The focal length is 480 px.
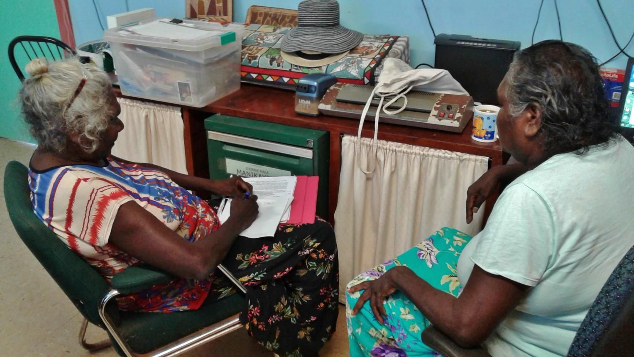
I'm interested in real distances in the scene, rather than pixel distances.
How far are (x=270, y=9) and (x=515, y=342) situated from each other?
6.20 ft

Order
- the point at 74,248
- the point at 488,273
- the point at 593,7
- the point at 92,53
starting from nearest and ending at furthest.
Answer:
the point at 488,273 → the point at 74,248 → the point at 593,7 → the point at 92,53

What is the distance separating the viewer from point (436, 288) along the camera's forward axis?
1197 millimetres

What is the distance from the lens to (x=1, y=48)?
3.20 meters

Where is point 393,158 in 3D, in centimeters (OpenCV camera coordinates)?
(27, -7, 167)

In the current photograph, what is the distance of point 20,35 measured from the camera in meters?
3.11

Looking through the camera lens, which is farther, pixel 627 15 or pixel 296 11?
pixel 296 11

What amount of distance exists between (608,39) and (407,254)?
122 cm

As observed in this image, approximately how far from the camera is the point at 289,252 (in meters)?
1.44

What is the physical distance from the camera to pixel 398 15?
2.13m

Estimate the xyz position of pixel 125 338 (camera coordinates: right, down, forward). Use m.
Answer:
(-0.51, 0.43, 1.28)

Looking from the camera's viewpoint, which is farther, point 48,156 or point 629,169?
point 48,156

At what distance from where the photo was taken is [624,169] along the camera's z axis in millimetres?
938

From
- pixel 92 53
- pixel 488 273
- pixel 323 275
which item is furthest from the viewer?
pixel 92 53

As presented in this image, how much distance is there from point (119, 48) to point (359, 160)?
43.5 inches

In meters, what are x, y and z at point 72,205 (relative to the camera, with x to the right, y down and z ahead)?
(-0.58, 0.07, 1.15)

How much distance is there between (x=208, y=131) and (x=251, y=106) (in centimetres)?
20

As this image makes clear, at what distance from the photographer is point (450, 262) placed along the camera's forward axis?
1359 millimetres

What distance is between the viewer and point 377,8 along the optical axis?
7.07 ft

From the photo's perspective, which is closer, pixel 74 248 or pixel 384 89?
pixel 74 248

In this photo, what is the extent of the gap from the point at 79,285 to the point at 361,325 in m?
0.71

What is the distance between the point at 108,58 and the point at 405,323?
1881 millimetres

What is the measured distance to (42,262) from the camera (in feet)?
3.78
